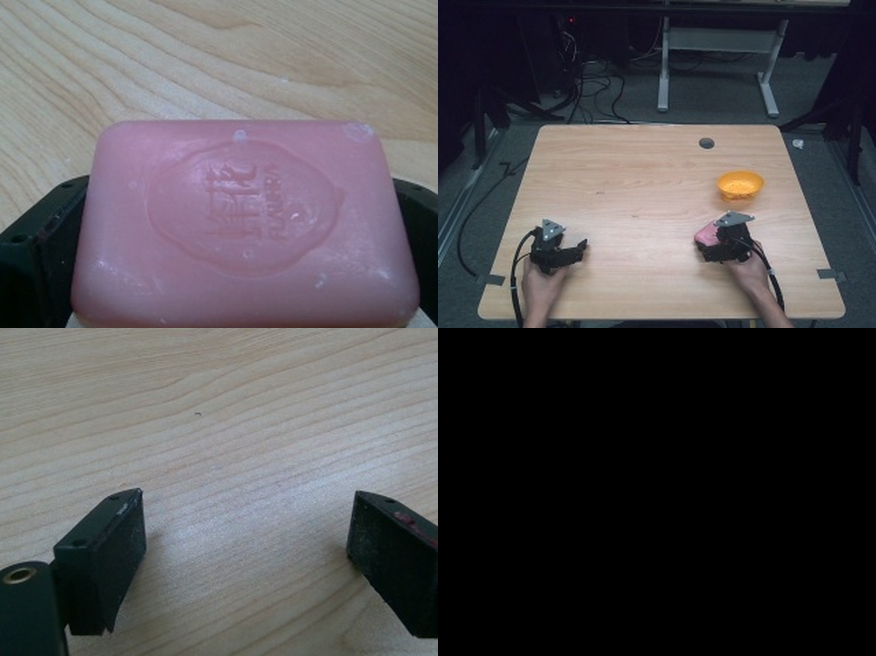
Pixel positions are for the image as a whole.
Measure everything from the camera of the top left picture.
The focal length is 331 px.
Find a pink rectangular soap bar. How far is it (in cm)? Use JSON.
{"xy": [245, 227], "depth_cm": 7.0}
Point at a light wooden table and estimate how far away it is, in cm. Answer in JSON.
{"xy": [2, 91], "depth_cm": 12.6}
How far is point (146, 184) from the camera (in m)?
0.07
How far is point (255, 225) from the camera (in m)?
0.07
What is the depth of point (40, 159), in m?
0.11
